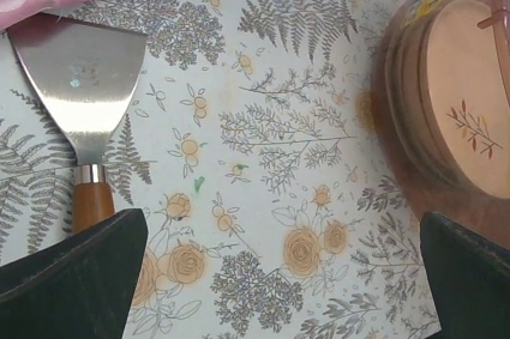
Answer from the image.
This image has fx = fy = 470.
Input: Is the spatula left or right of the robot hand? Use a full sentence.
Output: Relative to the end effector, the spatula falls on the left.
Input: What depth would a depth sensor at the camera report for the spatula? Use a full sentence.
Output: The distance from the camera to the spatula is 296 millimetres.
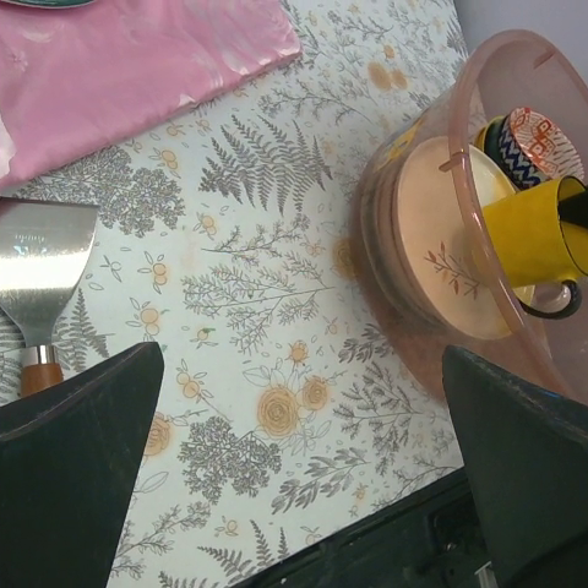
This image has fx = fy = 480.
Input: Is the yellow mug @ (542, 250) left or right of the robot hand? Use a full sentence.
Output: Relative to the end effector, the yellow mug @ (542, 250) falls on the right.
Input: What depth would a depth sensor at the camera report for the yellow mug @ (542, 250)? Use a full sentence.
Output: The distance from the camera to the yellow mug @ (542, 250) is 396 millimetres.
